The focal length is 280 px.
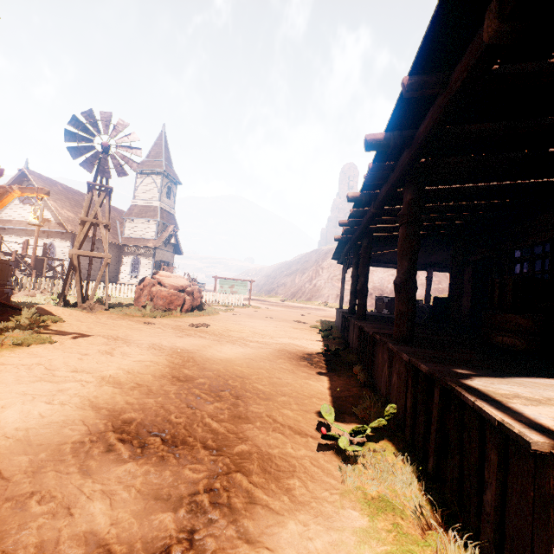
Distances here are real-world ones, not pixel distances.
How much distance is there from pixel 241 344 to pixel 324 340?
3.33 metres

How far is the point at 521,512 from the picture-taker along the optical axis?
146 cm

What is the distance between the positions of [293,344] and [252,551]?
673cm

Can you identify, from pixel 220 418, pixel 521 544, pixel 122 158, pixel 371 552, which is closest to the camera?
pixel 521 544

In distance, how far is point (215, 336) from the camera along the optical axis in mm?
8625

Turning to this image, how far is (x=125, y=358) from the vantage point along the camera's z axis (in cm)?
532

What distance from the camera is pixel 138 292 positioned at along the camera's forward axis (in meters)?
14.4

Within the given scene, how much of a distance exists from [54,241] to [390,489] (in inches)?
1207

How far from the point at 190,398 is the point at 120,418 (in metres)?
0.88

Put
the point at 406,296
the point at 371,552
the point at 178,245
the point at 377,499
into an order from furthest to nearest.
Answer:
the point at 178,245 > the point at 406,296 > the point at 377,499 > the point at 371,552

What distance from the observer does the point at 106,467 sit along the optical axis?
7.46 feet

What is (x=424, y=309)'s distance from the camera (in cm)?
1120

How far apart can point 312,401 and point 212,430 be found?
1627 mm

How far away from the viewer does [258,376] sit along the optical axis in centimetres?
492

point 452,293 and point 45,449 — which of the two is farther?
point 452,293

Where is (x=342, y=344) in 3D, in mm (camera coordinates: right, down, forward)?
(2197, 2255, 9312)

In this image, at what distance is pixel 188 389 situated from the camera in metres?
4.06

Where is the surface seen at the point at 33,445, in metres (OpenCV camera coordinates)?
(-2.15, 1.49, 2.45)

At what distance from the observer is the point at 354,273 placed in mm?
10617

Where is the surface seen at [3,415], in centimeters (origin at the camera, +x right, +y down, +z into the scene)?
(-285, 144, 288)

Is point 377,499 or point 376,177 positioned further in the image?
point 376,177

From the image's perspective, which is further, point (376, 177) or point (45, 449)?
point (376, 177)

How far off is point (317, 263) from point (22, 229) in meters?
49.5
